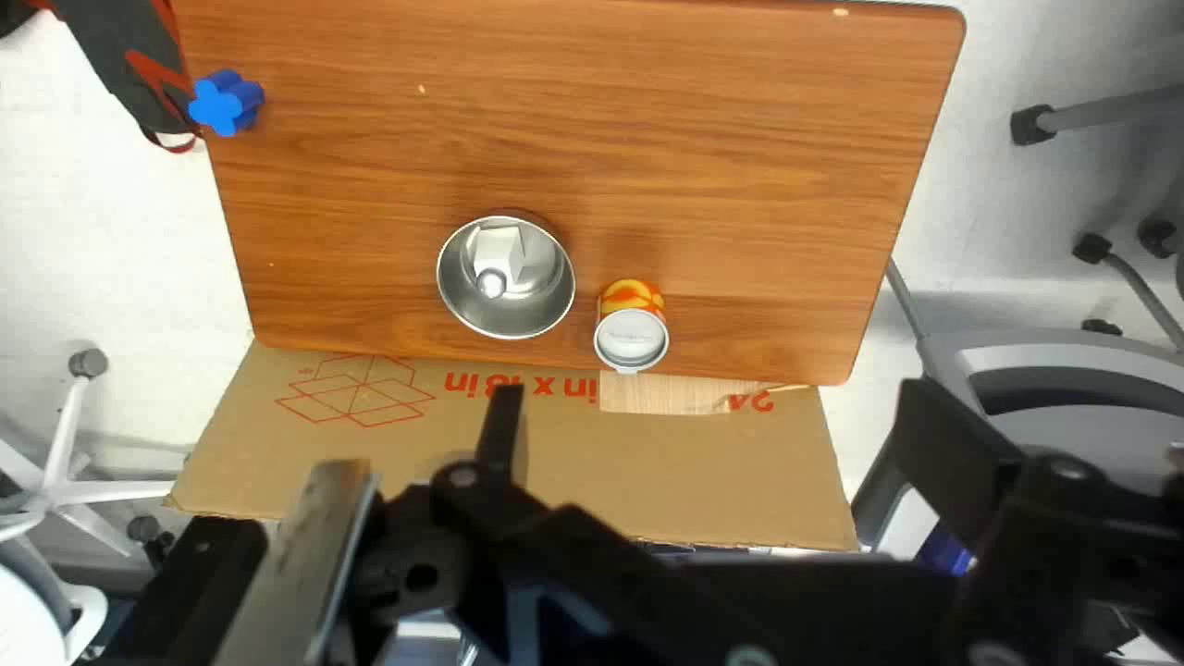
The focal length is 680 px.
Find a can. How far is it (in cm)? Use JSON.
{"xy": [631, 340], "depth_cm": 60.0}
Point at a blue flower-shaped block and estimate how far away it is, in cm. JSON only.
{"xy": [228, 98], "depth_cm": 51.0}
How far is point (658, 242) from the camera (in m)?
0.603
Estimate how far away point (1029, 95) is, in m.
1.172
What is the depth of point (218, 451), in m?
0.630
